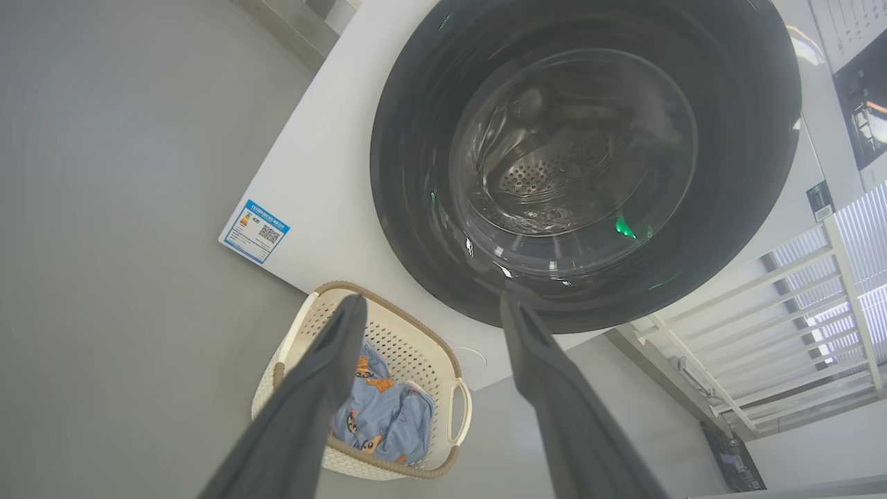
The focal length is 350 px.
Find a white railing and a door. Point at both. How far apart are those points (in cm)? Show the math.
White railing: at (797, 312), depth ≈ 153.9 cm
Door: at (416, 208), depth ≈ 43.4 cm
Offset in the image plane ≈ 173.8 cm
Depth offset = 153.9 − 43.4 = 110.5 cm
Total distance = √(offset in the image plane² + depth offset²) = √(173.8² + 110.5²) = 206.0 cm
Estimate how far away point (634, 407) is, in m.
1.362
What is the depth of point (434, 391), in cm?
58.6
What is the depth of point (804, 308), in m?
1.527
